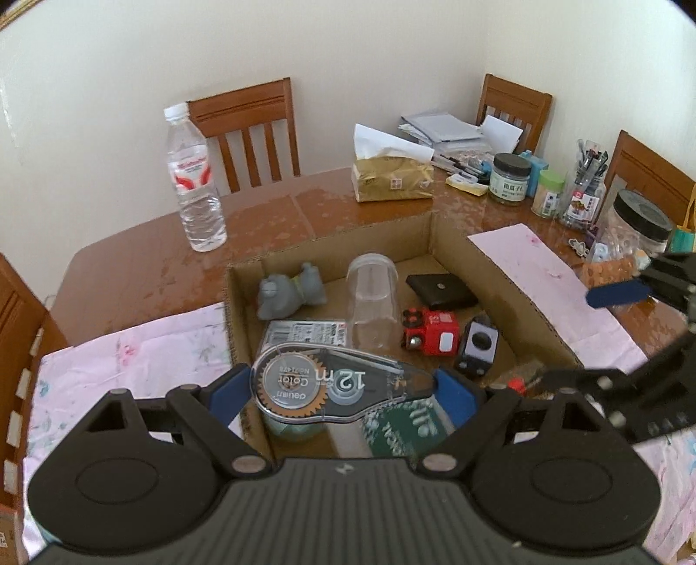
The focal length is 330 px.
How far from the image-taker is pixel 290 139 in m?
1.082

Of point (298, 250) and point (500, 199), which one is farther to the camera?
point (500, 199)

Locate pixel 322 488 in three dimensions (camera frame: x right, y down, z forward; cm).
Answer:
(-0.4, 3.7, 5.3)

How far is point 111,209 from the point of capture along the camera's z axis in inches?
39.65

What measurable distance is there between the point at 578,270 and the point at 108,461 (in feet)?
1.704

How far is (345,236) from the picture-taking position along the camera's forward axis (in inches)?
13.59

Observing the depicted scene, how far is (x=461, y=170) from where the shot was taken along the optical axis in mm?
587

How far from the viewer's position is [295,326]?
12.27 inches

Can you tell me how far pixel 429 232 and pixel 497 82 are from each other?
1.242 m

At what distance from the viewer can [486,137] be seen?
1.174 meters

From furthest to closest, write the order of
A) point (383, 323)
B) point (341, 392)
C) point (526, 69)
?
point (526, 69), point (383, 323), point (341, 392)

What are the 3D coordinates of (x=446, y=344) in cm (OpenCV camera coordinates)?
(8.8, 4.5, 26.8)

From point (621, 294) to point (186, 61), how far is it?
124.2 centimetres

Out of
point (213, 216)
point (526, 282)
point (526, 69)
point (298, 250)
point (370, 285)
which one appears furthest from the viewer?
point (526, 69)

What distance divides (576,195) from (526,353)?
34.3cm

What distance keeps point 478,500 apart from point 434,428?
173 mm

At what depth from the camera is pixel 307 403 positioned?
0.440 ft

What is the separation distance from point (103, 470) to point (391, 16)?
1.428 m

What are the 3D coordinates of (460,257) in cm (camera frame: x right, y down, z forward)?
(12.9, -3.8, 34.4)

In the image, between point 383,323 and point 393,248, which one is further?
point 393,248

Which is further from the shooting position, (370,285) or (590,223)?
(590,223)

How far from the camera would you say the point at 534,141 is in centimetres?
103.6

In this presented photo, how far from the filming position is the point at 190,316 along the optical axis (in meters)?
0.357
